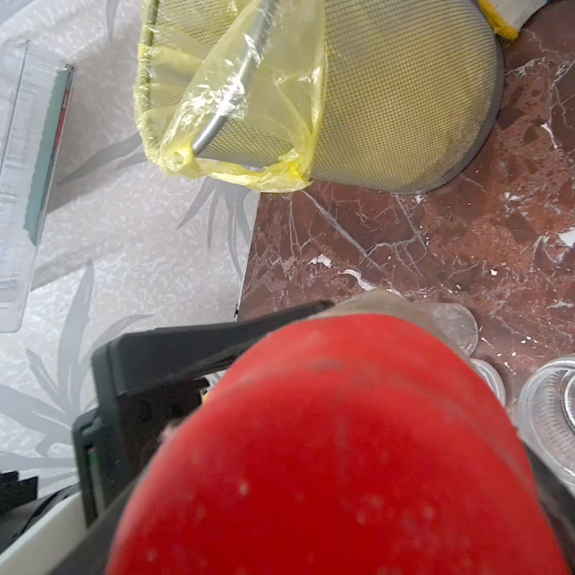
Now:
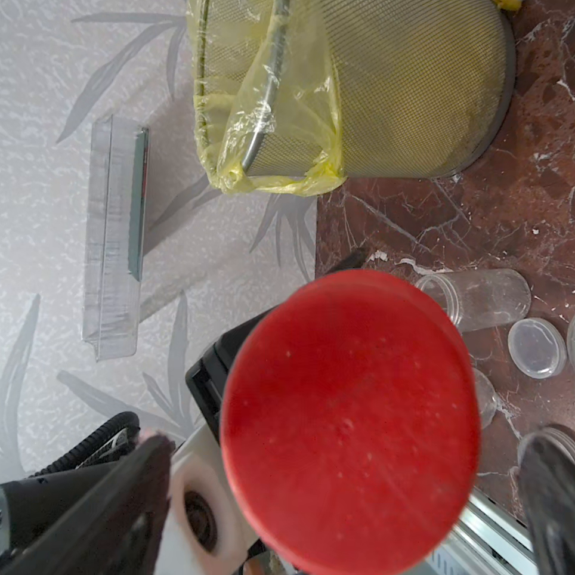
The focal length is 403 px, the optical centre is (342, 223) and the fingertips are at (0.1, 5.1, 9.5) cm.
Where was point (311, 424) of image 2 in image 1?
out of view
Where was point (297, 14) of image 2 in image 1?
out of view
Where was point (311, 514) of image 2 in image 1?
out of view
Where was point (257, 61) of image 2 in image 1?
[237, 27]
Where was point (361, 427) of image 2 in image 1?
out of view
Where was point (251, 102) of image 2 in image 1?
[220, 76]
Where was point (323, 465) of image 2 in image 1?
out of view
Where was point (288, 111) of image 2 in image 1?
[265, 98]
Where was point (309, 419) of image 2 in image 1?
out of view
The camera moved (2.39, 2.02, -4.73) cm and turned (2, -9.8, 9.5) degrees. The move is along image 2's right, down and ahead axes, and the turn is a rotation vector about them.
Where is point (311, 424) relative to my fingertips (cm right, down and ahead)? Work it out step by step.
Same point in image 1: out of view, so can't triangulate
Depth by eye ≈ 9.0 cm
Right of the camera ≈ -0.7 cm
Down from the camera ≈ 4.2 cm
Offset = (right, down, depth) - fingertips = (-0.7, 4.2, 9.0) - (0.1, 5.1, 9.5) = (-0.8, -0.9, -0.5) cm
Would the fingertips close on that exact spot? maybe
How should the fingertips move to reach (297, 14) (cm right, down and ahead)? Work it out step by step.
Same point in image 1: out of view, so can't triangulate
Depth by eye ≈ 27.2 cm
Right of the camera ≈ -3.0 cm
Down from the camera ≈ -13.2 cm
Offset = (right, down, depth) - fingertips = (-3.0, -13.2, 27.2) - (0.1, 5.1, 9.5) = (-3.1, -18.3, 17.7) cm
Would the fingertips close on that exact spot? no
